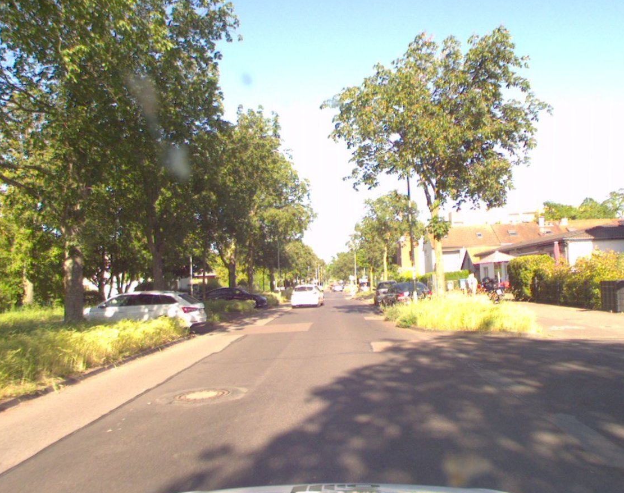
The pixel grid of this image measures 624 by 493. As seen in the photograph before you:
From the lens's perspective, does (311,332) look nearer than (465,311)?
No

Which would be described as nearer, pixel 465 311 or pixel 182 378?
pixel 182 378

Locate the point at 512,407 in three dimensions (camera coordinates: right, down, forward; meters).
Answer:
(2.24, 1.79, 5.93)

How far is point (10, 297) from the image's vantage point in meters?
29.6

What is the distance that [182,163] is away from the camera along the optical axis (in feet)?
56.5

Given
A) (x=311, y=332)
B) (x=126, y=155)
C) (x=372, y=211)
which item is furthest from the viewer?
(x=372, y=211)

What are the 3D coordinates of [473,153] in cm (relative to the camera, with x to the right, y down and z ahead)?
(498, -282, 1684)

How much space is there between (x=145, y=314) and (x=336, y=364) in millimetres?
10269

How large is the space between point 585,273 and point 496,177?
695cm

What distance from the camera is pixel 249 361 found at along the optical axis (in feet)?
34.7

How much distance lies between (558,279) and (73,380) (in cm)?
1950

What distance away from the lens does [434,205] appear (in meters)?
18.9

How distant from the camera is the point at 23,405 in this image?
25.6ft

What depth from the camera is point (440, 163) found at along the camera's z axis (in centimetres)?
1885

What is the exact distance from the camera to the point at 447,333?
15.0m

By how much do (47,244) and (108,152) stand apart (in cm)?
2174

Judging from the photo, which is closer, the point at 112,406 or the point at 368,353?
the point at 112,406

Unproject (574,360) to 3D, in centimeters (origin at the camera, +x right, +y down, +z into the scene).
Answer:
(444, 191, 897)

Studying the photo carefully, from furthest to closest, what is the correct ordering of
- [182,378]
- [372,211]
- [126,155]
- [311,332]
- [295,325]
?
[372,211]
[295,325]
[126,155]
[311,332]
[182,378]

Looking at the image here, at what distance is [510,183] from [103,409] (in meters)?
13.7

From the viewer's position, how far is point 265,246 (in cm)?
5732

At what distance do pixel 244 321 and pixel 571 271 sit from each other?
13906 millimetres

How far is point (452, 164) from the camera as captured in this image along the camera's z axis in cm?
1797
